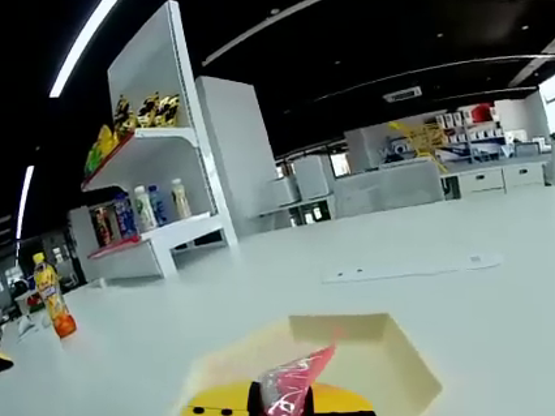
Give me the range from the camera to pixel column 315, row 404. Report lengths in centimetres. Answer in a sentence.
Relative to the camera, pixel column 315, row 404 sits at a depth of 7.1 centimetres.
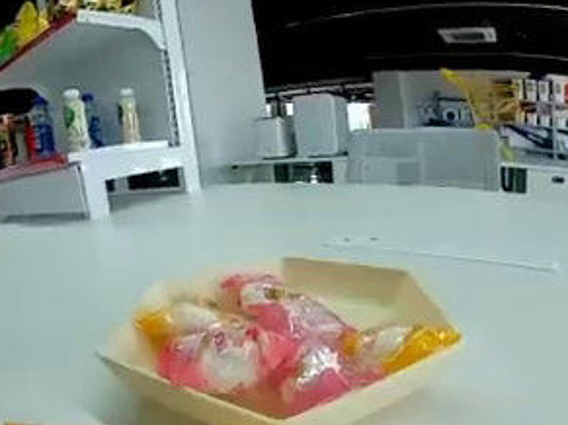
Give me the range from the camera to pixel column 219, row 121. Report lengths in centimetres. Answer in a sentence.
Relative to the camera, pixel column 219, row 121 sits at a depth of 304.7 centimetres.
